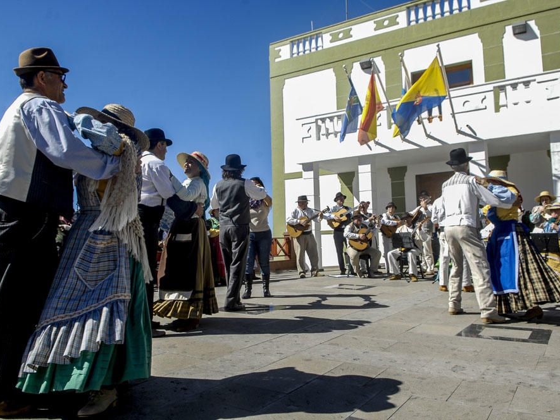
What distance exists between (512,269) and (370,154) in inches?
307

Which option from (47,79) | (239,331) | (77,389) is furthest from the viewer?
(239,331)

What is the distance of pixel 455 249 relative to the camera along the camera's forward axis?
16.2 feet

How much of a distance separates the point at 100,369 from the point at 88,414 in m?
0.24

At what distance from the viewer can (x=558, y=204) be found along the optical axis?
285 inches

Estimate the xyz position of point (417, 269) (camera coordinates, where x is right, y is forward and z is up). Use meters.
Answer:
(3.22, 9.93, -1.39)

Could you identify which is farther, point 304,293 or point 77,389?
point 304,293

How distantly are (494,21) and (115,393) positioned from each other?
13.4 meters

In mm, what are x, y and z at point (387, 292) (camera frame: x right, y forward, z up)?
(1738, 6895, -1333)

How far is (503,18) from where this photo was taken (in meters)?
11.8

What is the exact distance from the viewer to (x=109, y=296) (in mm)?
2195

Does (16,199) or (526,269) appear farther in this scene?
(526,269)

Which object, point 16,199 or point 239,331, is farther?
point 239,331

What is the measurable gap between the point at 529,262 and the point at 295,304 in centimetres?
287

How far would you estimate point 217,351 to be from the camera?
3389mm

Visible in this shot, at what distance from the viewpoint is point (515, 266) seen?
440 cm

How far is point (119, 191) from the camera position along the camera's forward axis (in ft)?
7.83

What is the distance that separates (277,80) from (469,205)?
1218 cm

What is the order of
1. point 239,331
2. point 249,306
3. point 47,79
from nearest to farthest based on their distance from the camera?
point 47,79 → point 239,331 → point 249,306

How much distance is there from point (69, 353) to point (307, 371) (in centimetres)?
146

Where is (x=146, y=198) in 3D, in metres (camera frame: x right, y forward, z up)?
(-1.19, 3.88, 0.10)

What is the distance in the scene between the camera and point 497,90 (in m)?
10.2

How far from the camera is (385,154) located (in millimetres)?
11839
